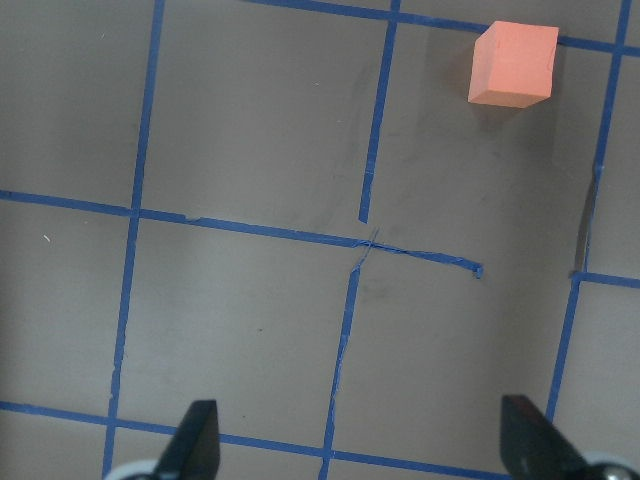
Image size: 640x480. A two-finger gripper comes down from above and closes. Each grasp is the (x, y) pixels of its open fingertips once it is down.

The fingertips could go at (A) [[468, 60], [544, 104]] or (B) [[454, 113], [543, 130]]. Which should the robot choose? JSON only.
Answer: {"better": "A", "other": "misses"}

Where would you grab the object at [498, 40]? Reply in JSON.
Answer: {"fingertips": [[505, 115], [512, 21]]}

